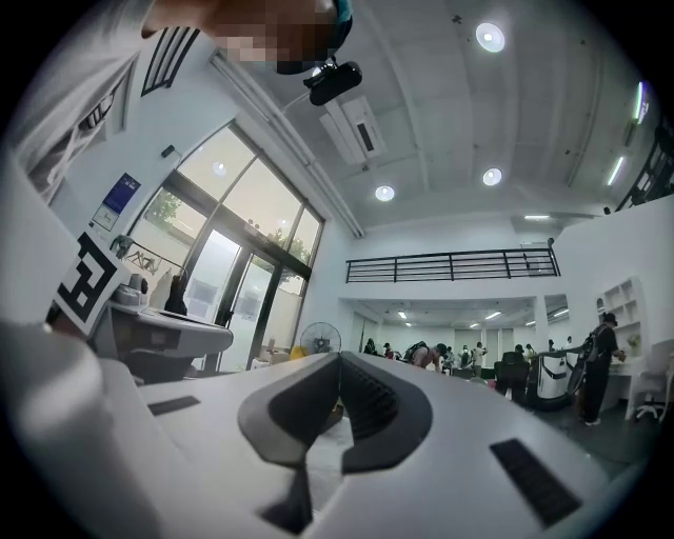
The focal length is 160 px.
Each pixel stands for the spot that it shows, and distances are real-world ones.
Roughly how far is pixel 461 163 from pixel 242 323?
23.042 ft

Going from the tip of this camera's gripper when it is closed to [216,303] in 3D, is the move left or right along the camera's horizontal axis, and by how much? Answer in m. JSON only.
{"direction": "left", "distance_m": 2.072}

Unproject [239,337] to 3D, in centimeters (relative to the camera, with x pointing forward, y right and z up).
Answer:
(256.0, -186.9, -117.2)

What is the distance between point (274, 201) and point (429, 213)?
4738mm

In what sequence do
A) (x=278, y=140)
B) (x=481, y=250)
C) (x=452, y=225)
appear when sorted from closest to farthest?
(x=278, y=140), (x=481, y=250), (x=452, y=225)

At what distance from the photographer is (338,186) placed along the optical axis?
17.525 ft

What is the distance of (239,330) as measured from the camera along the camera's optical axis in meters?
2.580

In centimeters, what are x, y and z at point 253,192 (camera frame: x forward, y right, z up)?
(291.5, -184.5, 174.4)

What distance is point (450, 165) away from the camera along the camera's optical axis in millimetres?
3754

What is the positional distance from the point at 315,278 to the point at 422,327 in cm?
671.4

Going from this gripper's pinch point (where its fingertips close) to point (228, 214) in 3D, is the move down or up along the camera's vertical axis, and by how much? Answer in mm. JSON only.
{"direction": "up", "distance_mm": 1129}

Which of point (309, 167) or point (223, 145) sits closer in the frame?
point (223, 145)

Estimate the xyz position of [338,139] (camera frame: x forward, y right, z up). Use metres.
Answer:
(3.143, -0.043, 3.227)

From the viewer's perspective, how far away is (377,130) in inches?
111.27

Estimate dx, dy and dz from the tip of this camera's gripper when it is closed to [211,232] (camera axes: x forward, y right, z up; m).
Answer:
(2.090, -2.156, 0.760)

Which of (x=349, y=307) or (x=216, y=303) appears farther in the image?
(x=349, y=307)

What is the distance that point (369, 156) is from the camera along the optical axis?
3.409 meters

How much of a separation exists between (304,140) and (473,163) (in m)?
5.008

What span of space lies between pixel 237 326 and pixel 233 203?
2305 mm

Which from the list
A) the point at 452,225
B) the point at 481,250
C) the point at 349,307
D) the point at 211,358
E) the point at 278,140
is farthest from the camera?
the point at 349,307

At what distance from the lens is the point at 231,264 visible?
2.533 m

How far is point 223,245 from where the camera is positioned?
2.410 metres

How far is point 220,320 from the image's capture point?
2.285 meters

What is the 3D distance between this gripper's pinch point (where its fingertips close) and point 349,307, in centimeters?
572.7

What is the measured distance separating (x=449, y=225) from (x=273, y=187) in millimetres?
5109

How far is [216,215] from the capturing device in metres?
2.237

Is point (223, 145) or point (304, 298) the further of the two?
point (304, 298)
